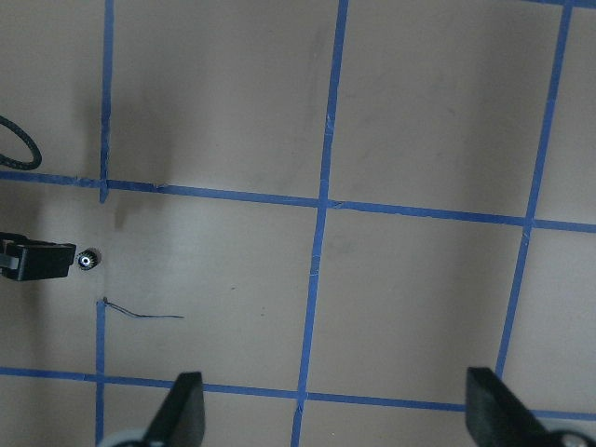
The distance between the lens and the point at (59, 210) is 49 centimetres.
The range from the camera to the point at (228, 360) is 52 centimetres.
The camera is separated from the point at (513, 356) by 53 centimetres.
The distance from the point at (228, 360) to the point at (513, 356) is 35 centimetres.
The z-distance from the camera to the point at (61, 161) is 48 centimetres.
